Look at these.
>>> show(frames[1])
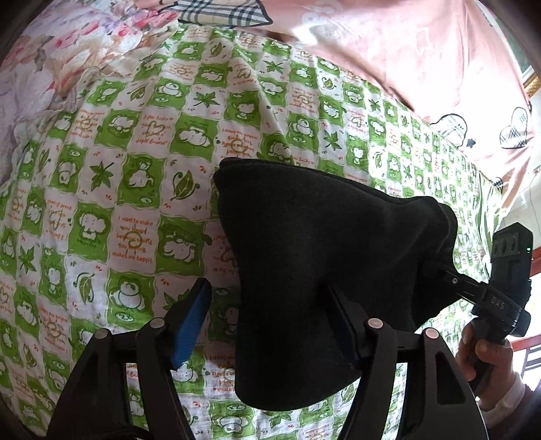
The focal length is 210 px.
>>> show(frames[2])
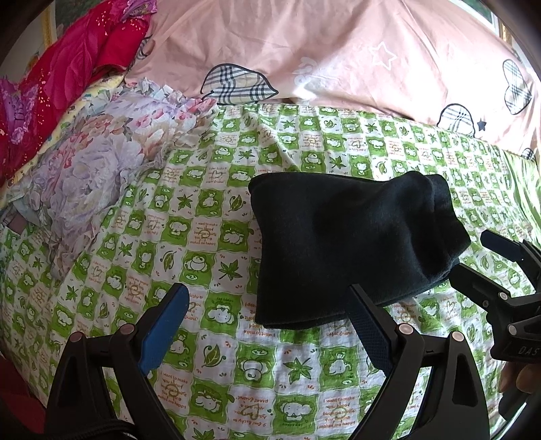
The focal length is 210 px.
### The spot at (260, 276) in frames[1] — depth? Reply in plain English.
About 10.5cm.

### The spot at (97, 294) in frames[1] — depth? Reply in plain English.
Depth: 11.3cm.

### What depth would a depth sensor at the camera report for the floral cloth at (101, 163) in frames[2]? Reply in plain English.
Approximately 25.6cm.

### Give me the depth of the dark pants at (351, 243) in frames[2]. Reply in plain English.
Around 17.4cm.

